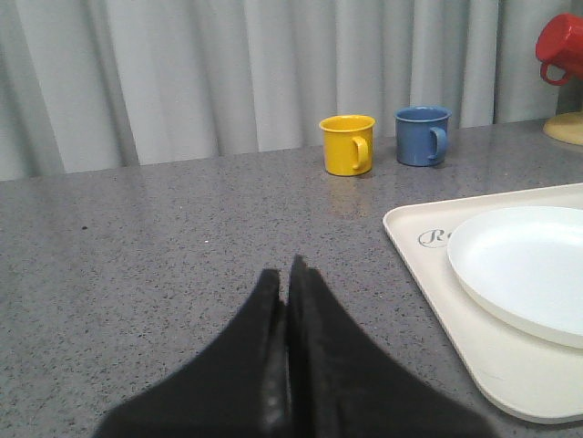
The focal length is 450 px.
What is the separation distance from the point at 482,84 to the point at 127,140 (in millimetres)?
582

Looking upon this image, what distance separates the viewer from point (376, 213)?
50.9 cm

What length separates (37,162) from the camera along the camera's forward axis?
28.82 inches

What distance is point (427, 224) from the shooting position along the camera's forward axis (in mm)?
470

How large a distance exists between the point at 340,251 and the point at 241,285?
0.340 feet

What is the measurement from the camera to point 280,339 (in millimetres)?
91

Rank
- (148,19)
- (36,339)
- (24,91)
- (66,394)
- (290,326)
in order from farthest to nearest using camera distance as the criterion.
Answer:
(24,91)
(148,19)
(36,339)
(66,394)
(290,326)

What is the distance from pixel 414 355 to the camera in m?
0.311

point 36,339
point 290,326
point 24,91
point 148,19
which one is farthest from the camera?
point 24,91

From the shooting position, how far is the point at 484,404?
0.889ft

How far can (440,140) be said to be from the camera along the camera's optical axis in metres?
0.583

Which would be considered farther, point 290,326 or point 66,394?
point 66,394

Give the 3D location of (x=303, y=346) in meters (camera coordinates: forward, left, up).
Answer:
(0.084, -0.002, -0.028)

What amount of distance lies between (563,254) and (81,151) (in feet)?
2.180

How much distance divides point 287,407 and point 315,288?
0.028 meters

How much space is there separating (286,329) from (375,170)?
1.768 ft

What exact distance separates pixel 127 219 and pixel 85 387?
269 mm

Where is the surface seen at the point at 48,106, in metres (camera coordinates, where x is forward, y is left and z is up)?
(0.675, 0.365, 0.138)

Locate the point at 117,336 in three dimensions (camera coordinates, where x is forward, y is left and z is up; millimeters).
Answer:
(358, 139, -109)

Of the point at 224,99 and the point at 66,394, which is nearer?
the point at 66,394

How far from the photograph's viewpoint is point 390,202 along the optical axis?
530mm

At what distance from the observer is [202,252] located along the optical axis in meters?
0.463

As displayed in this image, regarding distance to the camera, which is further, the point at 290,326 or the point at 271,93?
the point at 271,93
